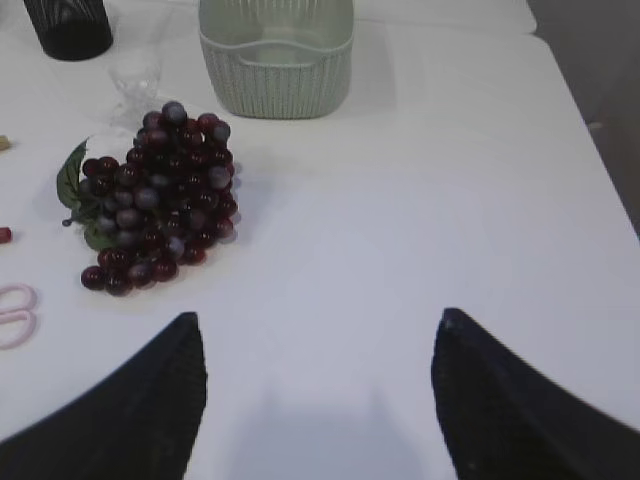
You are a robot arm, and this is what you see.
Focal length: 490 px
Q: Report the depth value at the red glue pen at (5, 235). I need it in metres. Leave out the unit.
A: 0.399
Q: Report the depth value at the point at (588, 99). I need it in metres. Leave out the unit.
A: 0.778
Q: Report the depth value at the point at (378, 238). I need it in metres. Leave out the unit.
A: 0.433
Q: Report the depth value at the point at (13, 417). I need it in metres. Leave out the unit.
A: 0.322
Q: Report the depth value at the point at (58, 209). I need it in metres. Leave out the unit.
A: 0.432
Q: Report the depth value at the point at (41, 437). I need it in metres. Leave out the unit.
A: 0.070
